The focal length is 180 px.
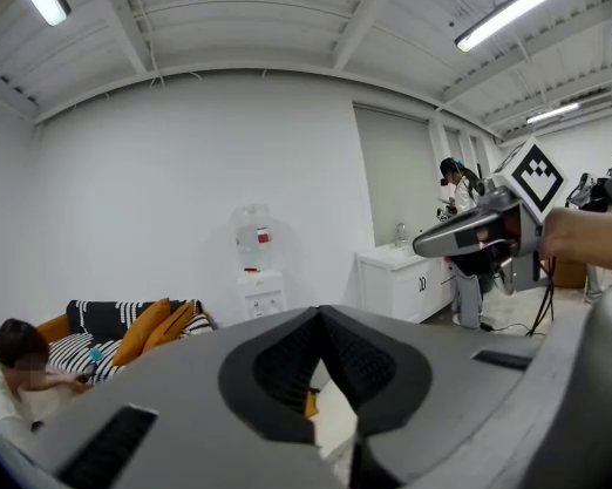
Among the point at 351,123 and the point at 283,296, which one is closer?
the point at 283,296

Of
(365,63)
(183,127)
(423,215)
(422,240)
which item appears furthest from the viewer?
(423,215)

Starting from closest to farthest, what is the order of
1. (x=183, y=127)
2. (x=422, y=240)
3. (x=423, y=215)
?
(x=422, y=240) < (x=183, y=127) < (x=423, y=215)

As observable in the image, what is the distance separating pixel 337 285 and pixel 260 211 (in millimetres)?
960

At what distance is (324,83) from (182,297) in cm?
248.9

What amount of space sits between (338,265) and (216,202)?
118.1 cm

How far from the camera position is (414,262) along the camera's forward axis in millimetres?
1250

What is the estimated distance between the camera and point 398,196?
6.277 feet

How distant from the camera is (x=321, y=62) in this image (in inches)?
47.45

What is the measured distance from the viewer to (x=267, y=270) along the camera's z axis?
4.015ft

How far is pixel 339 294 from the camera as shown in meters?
1.64

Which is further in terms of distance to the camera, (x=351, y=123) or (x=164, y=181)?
(x=351, y=123)

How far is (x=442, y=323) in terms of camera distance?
143.2 centimetres

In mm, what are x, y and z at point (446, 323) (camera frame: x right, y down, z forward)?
(1353, 820, 1413)

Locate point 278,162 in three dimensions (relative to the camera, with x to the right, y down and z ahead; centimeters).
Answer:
(-24.1, -69.9, 139.5)

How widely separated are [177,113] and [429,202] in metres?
3.13

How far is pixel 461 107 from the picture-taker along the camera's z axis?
186.1 cm

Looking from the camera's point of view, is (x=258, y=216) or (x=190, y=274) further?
(x=190, y=274)

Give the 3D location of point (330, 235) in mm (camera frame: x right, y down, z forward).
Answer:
(216, -83, 1569)

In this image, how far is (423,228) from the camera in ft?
6.83

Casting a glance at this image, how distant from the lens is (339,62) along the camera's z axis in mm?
1153

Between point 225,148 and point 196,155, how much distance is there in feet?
0.83

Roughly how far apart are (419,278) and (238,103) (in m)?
2.20
